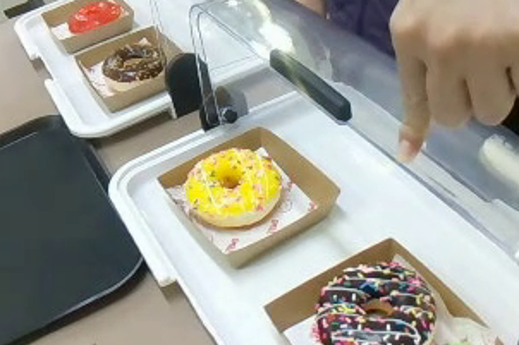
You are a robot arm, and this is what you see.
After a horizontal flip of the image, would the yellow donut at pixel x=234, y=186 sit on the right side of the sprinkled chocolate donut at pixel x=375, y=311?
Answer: yes
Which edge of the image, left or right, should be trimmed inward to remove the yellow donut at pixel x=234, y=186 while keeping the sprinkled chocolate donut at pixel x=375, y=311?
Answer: left
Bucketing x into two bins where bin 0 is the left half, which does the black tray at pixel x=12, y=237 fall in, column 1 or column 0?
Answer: column 0
